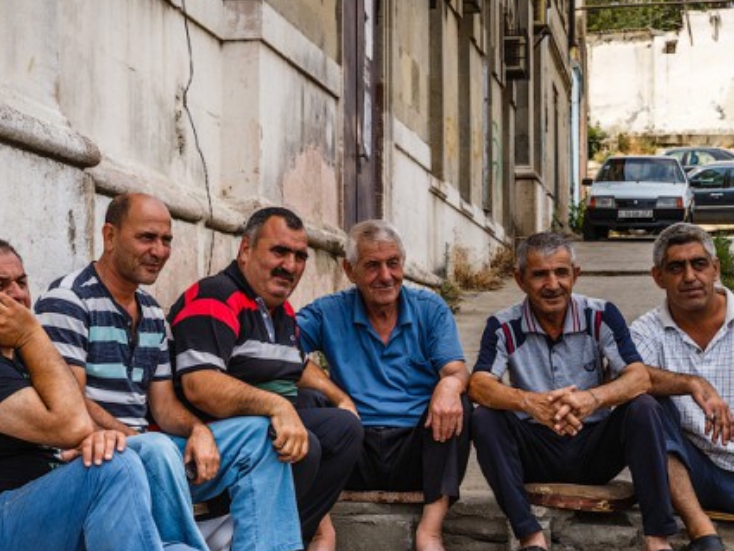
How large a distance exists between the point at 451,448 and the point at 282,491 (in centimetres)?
98

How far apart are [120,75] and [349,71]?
490cm

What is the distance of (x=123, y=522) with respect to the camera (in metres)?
3.73

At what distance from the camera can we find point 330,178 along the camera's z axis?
33.8ft

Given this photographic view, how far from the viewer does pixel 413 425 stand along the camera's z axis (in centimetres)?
567

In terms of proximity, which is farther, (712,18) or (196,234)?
(712,18)

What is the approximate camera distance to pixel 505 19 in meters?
23.4

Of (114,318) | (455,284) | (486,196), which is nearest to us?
(114,318)

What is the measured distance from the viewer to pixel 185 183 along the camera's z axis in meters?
7.59

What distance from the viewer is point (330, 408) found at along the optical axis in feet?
17.6

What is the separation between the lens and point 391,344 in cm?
573

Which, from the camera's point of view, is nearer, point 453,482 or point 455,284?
point 453,482

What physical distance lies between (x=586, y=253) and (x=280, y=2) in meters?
11.9

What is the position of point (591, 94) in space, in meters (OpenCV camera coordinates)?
(8.50, -6.86, 51.35)

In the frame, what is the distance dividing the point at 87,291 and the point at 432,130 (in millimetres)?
11477

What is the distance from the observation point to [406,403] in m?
5.71

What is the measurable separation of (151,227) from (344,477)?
130cm

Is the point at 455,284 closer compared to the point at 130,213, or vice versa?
the point at 130,213

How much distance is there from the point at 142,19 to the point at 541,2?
19.7 metres

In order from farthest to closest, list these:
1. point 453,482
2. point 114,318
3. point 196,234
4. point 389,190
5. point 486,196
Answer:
point 486,196 > point 389,190 > point 196,234 > point 453,482 > point 114,318

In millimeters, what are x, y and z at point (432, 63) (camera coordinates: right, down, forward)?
(769, -2487, 15890)

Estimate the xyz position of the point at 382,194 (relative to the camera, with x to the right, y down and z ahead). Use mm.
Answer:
(144, -751, 12522)

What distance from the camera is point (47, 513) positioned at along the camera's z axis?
12.2 ft
